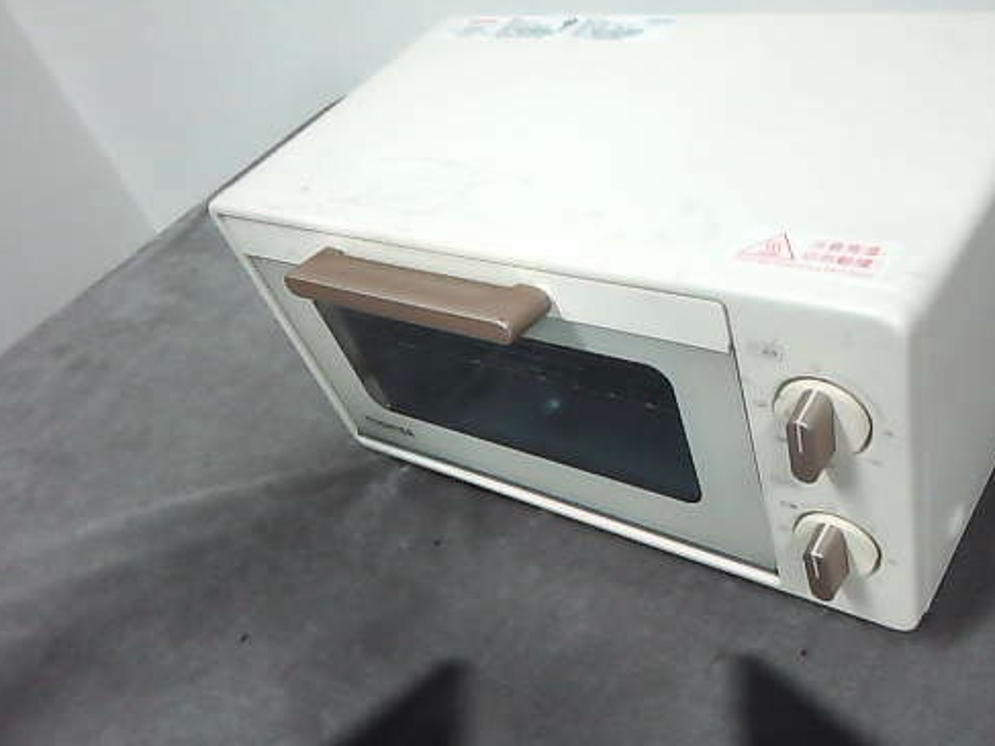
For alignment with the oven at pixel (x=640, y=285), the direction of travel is right.
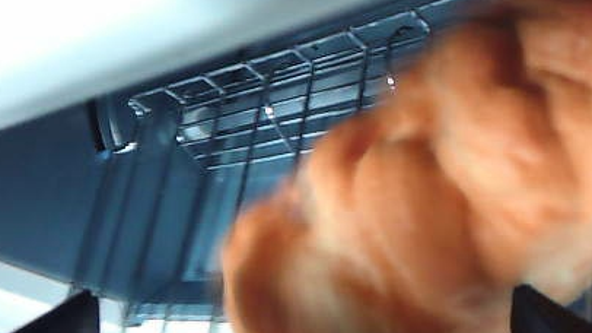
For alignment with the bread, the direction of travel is right.
